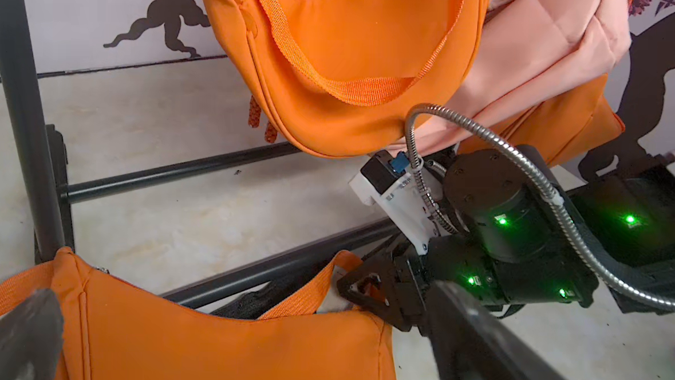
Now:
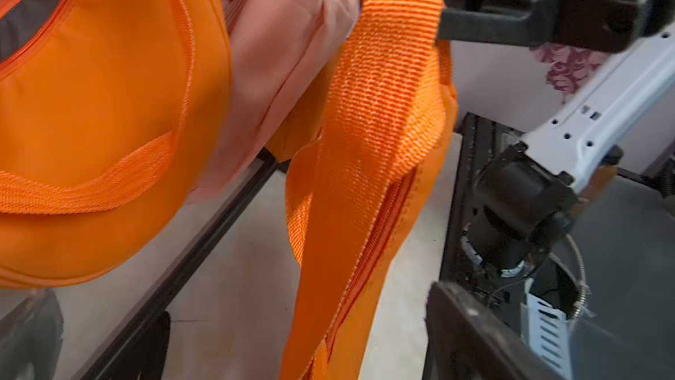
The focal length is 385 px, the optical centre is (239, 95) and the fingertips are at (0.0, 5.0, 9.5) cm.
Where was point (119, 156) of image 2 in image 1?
[363, 76]
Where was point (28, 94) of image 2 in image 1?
[316, 13]
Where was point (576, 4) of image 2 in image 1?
out of view
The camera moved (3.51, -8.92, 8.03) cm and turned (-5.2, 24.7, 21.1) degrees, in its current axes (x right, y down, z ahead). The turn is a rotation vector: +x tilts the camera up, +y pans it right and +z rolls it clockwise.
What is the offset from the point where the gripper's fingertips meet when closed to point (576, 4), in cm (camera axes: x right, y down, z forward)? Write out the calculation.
In image 1: out of view, so can't triangulate
Depth by eye: about 13.5 cm
Right of the camera: about 11.8 cm
Down from the camera: about -3.0 cm
Offset = (right, down, depth) - fingertips = (11.8, -3.0, 13.5) - (0.0, 5.0, 9.5) = (11.8, -8.0, 4.0) cm
Between the fingers? no
